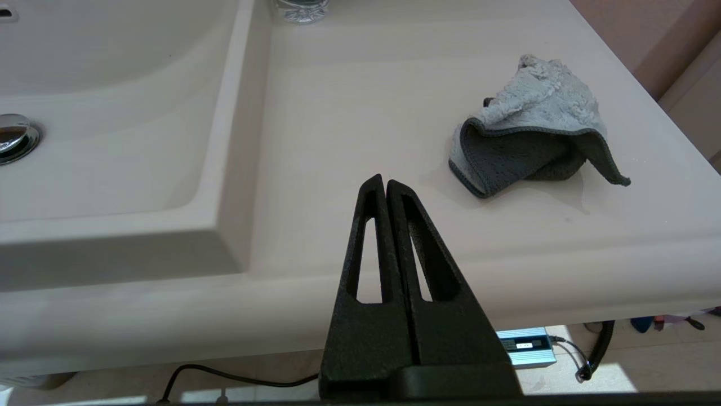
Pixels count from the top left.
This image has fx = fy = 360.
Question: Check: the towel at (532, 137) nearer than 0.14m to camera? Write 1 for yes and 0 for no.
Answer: 0

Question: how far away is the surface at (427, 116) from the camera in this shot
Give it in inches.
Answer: Around 12.6in.

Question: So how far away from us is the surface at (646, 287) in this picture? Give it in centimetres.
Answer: Around 25.2cm.

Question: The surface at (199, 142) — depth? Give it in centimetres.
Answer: Around 33.6cm.

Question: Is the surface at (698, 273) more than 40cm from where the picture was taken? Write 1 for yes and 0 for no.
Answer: 0

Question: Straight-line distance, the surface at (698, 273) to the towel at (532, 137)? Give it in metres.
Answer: Around 0.151m.

